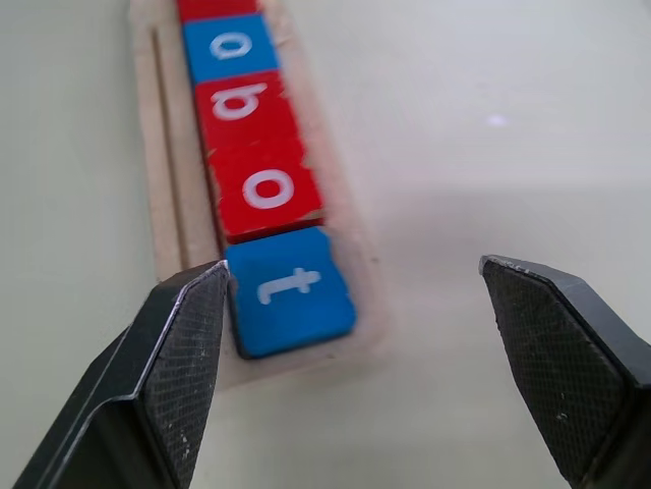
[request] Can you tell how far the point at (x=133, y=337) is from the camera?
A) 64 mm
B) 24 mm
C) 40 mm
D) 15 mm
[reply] A) 64 mm
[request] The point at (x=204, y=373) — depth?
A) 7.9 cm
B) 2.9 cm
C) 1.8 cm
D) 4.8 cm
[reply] A) 7.9 cm
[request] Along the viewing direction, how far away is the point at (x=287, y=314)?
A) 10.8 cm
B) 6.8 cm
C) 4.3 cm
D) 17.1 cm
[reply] A) 10.8 cm
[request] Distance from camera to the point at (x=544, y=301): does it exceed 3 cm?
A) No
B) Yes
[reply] B) Yes
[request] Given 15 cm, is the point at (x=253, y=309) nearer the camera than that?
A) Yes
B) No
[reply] A) Yes
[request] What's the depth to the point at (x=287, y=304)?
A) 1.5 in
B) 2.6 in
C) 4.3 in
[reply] C) 4.3 in
